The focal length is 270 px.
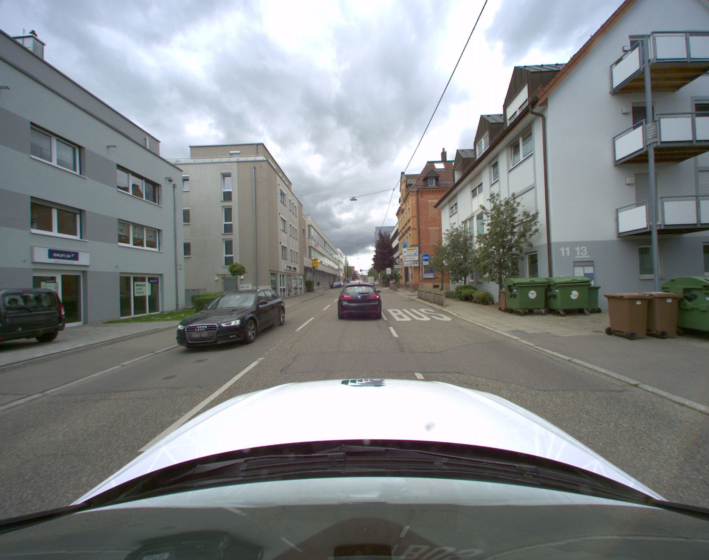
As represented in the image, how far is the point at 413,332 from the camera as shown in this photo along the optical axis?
7.79 m

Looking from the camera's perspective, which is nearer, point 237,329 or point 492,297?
point 237,329

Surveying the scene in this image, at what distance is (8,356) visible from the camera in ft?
21.3

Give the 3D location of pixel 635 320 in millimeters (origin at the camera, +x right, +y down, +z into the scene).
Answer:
(6456, 981, 6200)

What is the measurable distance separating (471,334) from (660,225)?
26.8 feet

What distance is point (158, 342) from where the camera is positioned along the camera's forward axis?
782 centimetres

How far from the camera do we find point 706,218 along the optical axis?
9.13m

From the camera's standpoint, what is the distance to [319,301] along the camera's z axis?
21854 mm

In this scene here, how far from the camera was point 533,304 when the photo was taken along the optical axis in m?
10.1

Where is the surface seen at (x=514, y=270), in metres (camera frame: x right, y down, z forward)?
(6.94, -0.36, 11.87)

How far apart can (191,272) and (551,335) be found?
24592 mm

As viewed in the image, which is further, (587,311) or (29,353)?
(587,311)

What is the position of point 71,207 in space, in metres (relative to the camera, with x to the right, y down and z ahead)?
(-12.08, -2.95, 11.11)

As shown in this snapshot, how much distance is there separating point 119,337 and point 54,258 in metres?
5.44

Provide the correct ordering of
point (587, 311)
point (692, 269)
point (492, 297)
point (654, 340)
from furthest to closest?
point (492, 297)
point (692, 269)
point (587, 311)
point (654, 340)

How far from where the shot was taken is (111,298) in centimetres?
1271

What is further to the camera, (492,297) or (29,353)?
(492,297)

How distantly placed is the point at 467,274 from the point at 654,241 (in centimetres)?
787

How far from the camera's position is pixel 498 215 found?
490 inches

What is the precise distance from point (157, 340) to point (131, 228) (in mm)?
9868

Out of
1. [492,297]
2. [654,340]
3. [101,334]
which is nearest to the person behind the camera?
[654,340]

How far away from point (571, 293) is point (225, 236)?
23.1 metres

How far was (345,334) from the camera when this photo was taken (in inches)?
297
